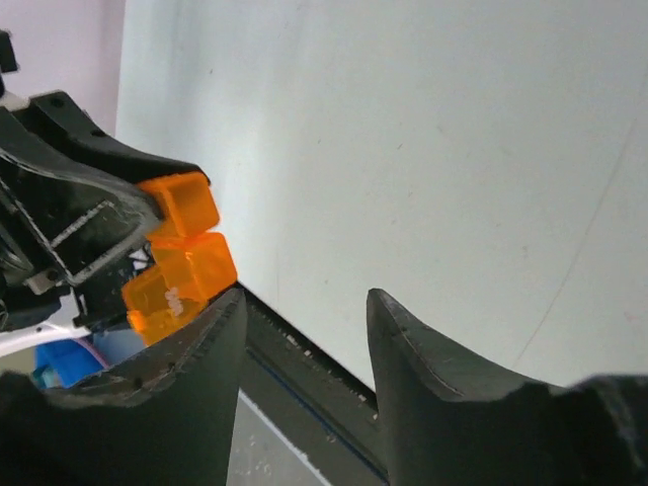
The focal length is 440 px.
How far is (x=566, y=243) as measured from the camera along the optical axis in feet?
0.955

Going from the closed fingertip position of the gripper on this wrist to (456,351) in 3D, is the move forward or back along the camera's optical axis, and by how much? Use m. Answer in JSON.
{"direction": "back", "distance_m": 0.060}

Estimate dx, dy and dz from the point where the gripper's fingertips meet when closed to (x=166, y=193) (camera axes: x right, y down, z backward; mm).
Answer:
(-62, -39, -36)

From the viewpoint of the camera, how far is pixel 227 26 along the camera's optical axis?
1.593ft

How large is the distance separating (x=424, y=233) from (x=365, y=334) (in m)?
0.116

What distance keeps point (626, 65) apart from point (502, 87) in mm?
70

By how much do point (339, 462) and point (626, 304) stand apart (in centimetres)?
30.7

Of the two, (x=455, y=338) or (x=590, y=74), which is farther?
(x=455, y=338)

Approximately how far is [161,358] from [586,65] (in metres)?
0.299

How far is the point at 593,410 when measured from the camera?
0.037 metres

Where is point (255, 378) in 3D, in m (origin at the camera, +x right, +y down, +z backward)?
(-0.083, 0.163, -0.522)

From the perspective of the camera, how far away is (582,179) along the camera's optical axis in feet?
0.919

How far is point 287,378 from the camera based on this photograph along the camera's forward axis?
1.599 feet

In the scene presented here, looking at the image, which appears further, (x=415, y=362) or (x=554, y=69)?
(x=554, y=69)

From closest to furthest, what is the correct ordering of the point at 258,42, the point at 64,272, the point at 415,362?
the point at 415,362 < the point at 64,272 < the point at 258,42

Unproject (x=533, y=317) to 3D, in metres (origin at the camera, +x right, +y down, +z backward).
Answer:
(0.147, 0.052, -0.310)

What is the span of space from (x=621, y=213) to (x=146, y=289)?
27.6cm

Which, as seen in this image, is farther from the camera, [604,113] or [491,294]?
[491,294]

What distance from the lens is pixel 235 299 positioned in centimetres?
12.6

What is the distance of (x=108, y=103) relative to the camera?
72.0 cm

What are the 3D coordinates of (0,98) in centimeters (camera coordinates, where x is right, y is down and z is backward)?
(-19.1, -8.5, -24.8)

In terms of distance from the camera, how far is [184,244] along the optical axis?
192 mm

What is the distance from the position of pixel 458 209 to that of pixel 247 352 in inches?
12.50

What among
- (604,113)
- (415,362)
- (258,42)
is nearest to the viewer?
(415,362)

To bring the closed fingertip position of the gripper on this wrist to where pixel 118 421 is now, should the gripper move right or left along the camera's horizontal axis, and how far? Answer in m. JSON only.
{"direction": "left", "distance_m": 0.017}

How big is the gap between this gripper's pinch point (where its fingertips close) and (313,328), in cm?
31.4

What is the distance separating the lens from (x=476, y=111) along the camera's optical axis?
31.8 cm
